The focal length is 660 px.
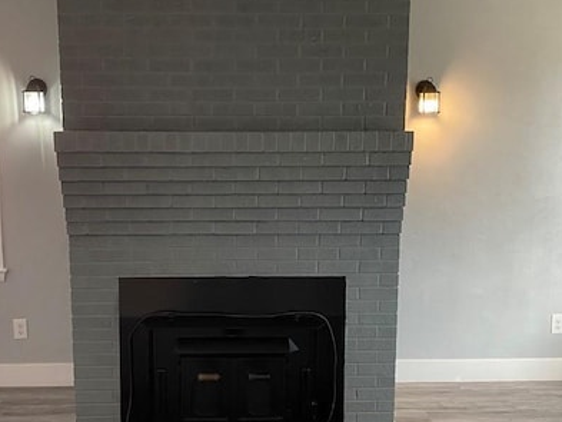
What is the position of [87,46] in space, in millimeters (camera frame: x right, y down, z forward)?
(-839, -713, 2878)

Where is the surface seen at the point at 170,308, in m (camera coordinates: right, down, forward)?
(-0.51, 0.45, 3.04)

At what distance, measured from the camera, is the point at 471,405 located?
11.4 feet

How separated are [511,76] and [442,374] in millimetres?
1685

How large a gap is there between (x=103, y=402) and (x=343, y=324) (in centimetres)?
120

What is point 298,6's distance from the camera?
2922 mm

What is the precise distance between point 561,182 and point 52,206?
2.78m

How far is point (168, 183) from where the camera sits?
2.93 meters

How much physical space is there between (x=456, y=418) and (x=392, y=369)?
0.48 m

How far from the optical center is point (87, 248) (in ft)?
9.80

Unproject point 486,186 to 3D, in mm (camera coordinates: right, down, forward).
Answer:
(1126, -130, 3708)

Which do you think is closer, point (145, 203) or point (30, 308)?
point (145, 203)

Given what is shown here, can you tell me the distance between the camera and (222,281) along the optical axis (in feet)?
9.98

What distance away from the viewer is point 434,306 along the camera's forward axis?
3770 mm

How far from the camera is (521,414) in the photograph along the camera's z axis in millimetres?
3392

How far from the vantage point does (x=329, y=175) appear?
116 inches

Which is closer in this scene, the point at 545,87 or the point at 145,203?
the point at 145,203

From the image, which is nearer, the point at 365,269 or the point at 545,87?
the point at 365,269

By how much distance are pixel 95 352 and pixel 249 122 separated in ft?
4.22

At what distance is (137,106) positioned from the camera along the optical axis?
2.92 meters

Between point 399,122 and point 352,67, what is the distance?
321 millimetres
